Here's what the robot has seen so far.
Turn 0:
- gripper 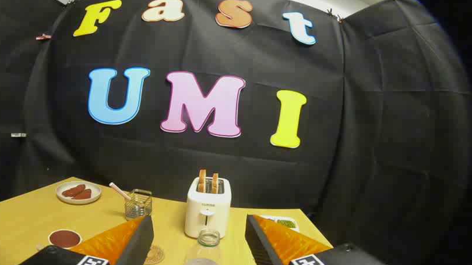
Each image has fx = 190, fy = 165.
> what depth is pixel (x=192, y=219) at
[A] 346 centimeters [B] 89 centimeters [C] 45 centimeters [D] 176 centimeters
C
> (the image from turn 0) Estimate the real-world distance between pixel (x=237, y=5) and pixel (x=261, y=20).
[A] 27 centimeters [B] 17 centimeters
B
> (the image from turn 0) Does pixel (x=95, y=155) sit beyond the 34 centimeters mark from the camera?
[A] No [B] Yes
B
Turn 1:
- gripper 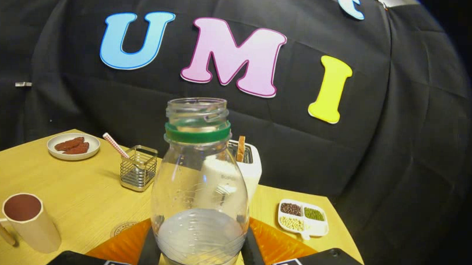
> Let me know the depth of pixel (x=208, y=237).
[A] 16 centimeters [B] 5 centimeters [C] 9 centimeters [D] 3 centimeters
C
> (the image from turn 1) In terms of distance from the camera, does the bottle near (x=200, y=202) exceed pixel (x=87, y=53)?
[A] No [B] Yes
A
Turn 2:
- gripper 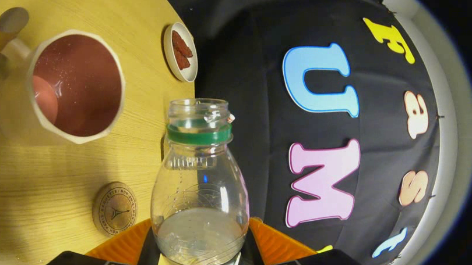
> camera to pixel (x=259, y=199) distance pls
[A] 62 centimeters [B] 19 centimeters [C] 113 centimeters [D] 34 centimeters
A
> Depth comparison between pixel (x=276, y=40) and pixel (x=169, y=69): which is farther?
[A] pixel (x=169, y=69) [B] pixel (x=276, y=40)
B
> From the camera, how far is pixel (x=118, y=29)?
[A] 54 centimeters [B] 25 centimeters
B
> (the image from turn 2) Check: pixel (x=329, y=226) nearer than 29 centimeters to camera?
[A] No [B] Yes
A
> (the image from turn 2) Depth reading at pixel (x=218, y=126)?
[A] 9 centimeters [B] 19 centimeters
A
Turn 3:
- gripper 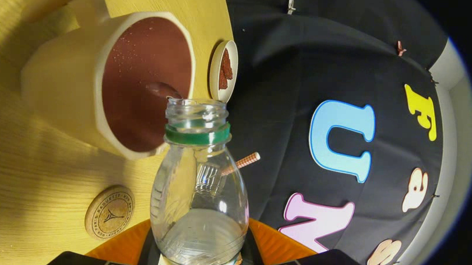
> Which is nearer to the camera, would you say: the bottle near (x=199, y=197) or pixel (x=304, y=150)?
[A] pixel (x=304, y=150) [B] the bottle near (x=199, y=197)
B
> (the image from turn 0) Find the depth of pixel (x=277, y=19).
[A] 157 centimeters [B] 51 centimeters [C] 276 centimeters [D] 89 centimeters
D
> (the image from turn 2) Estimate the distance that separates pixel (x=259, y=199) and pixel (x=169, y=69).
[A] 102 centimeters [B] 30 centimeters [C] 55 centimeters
C
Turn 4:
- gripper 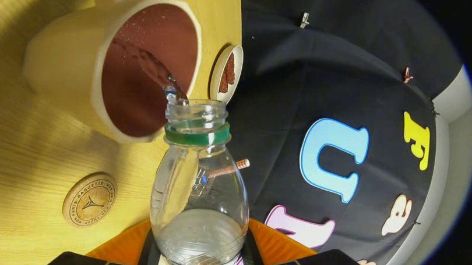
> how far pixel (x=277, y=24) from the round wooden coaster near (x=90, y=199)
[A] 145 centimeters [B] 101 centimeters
B
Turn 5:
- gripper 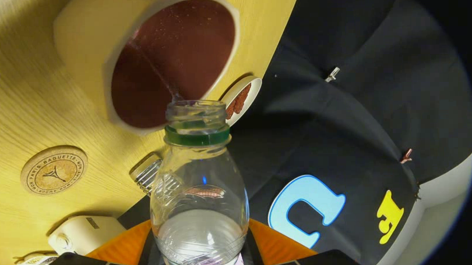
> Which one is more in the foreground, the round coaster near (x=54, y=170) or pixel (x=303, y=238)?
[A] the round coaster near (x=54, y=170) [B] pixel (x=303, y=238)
A
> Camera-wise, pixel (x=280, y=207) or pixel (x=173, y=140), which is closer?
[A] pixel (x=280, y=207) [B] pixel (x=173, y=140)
B
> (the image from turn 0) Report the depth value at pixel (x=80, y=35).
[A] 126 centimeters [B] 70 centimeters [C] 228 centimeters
B
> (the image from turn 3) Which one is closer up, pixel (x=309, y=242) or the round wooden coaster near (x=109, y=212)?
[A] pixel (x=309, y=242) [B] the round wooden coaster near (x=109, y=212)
B
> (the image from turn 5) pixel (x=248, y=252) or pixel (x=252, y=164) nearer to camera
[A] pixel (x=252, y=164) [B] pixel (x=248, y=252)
B
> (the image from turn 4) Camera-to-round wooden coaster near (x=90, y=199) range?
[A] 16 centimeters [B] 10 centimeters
A
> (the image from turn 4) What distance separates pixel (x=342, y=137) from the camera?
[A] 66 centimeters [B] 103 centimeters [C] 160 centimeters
A
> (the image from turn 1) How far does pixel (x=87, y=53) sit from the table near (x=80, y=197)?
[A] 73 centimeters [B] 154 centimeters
A
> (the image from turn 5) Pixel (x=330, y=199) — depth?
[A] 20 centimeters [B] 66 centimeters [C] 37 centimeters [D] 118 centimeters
B
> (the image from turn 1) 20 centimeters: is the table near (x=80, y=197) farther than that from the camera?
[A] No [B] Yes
B
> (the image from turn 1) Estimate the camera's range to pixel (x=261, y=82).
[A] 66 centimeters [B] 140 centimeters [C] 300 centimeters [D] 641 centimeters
A
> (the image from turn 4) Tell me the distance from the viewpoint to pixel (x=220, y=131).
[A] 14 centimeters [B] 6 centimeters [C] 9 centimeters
C
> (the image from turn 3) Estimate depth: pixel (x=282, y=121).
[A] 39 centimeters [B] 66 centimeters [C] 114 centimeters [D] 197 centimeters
B
